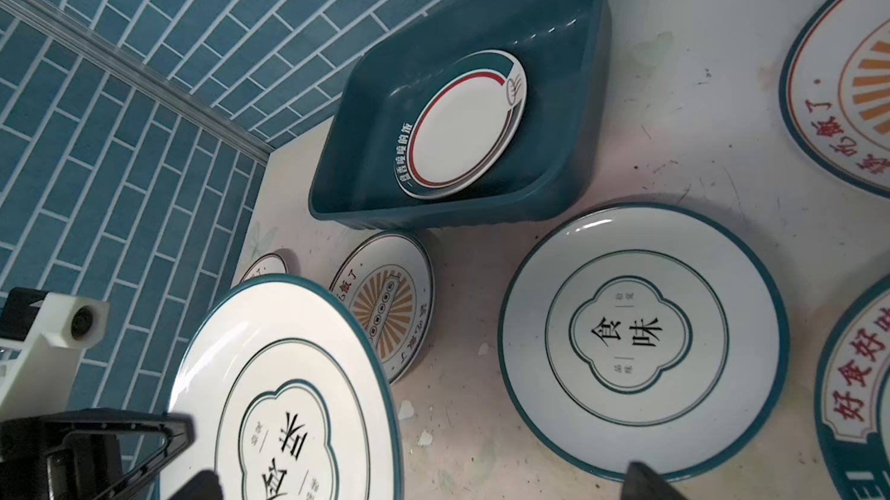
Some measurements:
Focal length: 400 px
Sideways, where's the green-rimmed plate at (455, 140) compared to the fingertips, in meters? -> right by 0.051
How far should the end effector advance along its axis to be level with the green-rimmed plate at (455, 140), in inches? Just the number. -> 15.8
